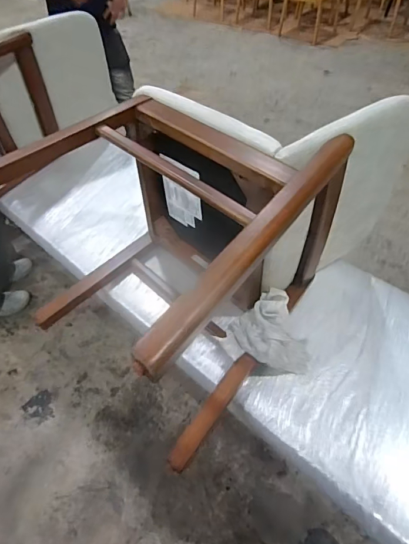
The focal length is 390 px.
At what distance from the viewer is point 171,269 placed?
1.076 meters

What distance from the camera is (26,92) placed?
1230mm

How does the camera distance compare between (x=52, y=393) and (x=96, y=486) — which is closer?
(x=96, y=486)

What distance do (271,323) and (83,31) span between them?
3.622 feet

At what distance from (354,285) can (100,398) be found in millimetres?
1057

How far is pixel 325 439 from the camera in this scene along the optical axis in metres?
0.807

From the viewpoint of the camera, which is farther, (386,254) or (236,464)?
(386,254)

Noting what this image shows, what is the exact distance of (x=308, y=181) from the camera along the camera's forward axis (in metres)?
0.639

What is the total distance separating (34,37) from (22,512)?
1524 millimetres

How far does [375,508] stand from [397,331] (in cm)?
39.3

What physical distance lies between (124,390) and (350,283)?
986 mm

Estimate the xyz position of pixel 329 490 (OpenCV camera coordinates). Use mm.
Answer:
(231, 405, 771)

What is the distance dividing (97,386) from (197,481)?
1.721 feet

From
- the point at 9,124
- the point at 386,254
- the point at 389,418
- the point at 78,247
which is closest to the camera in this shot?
the point at 389,418

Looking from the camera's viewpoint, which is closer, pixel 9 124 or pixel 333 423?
pixel 333 423

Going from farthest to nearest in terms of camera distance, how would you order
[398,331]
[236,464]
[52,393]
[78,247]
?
[52,393] > [236,464] > [78,247] > [398,331]

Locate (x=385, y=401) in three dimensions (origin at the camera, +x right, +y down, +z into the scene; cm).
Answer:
(37.1, 26.6, 85.0)

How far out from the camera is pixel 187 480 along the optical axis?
1383 mm

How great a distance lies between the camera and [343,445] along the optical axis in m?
0.797

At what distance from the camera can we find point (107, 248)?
1123 millimetres

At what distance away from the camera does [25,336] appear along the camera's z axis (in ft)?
5.821

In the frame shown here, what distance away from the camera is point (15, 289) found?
1.885m

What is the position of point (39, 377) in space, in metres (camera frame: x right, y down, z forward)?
(-0.693, 0.437, 1.652)
